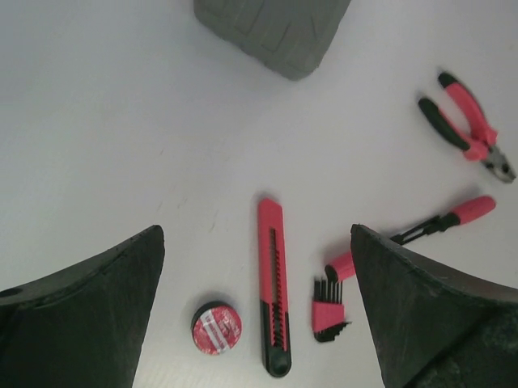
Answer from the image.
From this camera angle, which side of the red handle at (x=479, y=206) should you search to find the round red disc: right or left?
left
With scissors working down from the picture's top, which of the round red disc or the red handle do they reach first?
the red handle
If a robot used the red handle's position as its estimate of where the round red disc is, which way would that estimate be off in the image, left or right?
right
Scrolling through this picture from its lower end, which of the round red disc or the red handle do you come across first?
the round red disc
